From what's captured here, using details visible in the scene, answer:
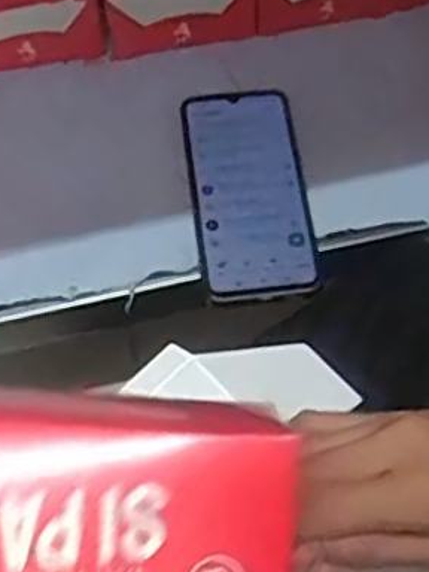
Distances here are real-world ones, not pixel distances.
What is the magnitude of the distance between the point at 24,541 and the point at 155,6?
48.8 cm

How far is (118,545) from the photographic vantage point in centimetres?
25.6

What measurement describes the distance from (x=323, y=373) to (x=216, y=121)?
0.680 ft

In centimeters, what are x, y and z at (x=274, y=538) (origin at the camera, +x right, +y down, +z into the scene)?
(1.8, 7.6, 26.3)

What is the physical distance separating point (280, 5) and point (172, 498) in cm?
51.1

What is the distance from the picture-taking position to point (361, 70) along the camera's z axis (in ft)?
2.388

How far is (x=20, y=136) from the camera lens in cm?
71.4

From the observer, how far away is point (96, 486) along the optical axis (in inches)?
10.26

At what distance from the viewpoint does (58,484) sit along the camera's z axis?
261 millimetres

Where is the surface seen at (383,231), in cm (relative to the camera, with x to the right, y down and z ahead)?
(11.8, -3.7, 62.0)

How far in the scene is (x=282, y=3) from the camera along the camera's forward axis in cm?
68.4

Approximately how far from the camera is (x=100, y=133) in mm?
728

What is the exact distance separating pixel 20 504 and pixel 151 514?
3.9 cm

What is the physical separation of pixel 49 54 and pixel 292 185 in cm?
21.2

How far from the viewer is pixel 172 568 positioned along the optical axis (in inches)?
10.09

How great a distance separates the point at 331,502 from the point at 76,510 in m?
0.107

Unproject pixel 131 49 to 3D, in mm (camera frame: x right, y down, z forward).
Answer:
(-62, -178, 684)

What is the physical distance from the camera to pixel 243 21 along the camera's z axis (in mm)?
686
